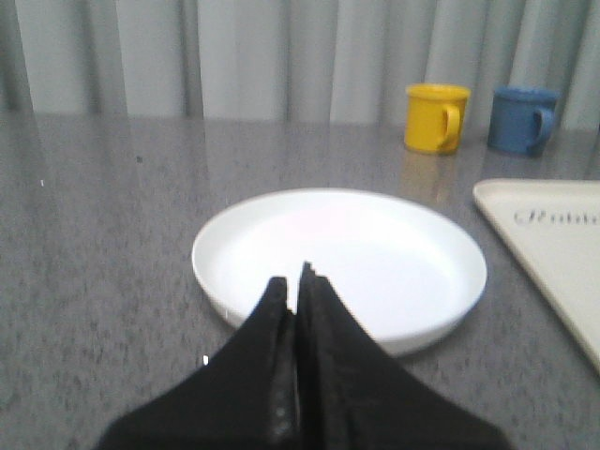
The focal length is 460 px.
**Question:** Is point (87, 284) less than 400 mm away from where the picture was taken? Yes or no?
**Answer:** yes

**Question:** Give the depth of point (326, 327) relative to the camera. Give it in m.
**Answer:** 0.089 m

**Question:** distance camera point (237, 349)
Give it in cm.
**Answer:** 8.2 cm

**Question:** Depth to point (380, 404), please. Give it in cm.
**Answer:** 6.4 cm

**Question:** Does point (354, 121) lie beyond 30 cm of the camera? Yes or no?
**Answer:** yes

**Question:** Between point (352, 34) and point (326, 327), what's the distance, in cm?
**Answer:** 63.0 cm

